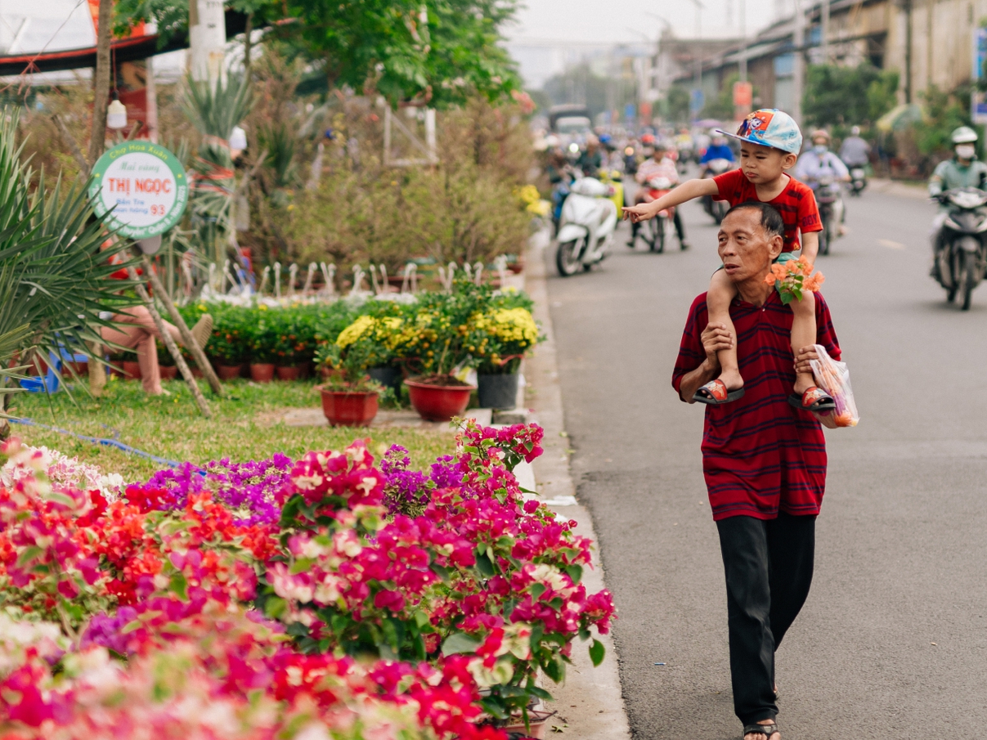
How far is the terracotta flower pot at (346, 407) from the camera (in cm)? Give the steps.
Edge pixels: (321, 406), (378, 410)
Physical span ≈ 35.1 cm
Span in pixels = √((378 - 321)² + (410 - 406)²) = 57 px
Focal length ≈ 1510 px
Depth = focal length · physical span / span in pixels = 1510 · 35.1 / 57 = 929.8 cm
